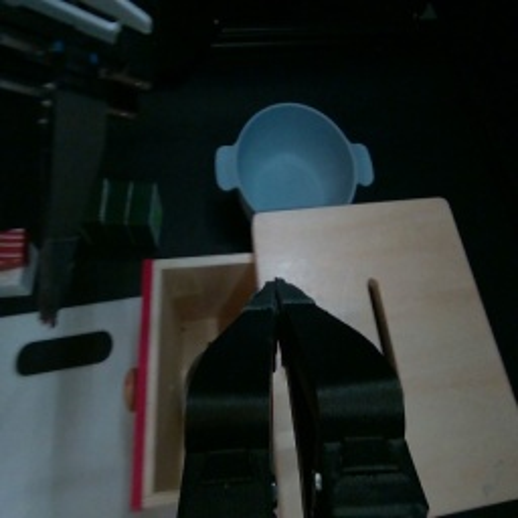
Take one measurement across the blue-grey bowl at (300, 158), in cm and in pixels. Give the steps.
Actual size ≈ 14.8 cm
Opposite edges: (214, 161), (367, 150)
Apparent size = √((367 - 214)² + (161 - 150)²) = 153 px
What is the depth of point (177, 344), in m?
0.25
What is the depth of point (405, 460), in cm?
6.9
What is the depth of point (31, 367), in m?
0.26
